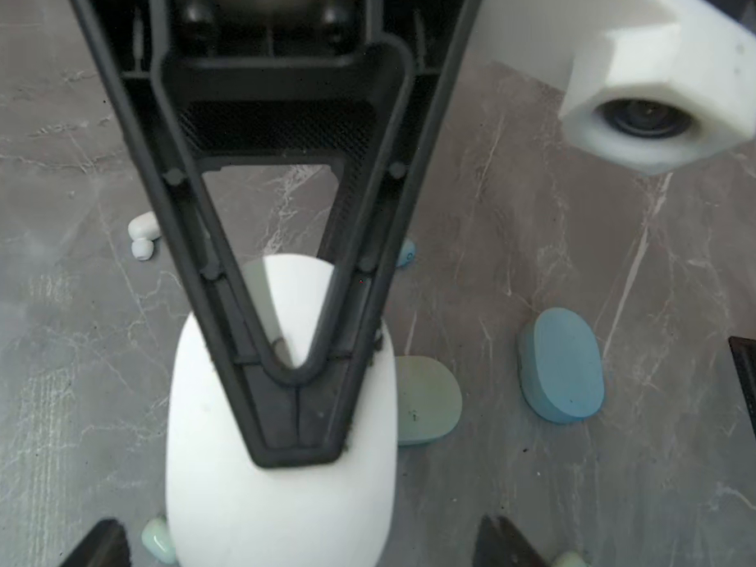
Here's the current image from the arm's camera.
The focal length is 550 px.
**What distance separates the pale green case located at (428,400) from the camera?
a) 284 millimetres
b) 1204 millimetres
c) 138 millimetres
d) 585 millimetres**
a)

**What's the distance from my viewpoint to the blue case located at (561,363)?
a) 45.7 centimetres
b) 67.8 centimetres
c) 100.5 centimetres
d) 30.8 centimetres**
d)

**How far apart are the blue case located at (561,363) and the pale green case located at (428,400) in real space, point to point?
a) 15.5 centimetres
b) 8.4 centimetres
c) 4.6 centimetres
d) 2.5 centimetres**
b)

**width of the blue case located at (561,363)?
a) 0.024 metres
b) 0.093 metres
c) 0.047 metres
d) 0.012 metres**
c)

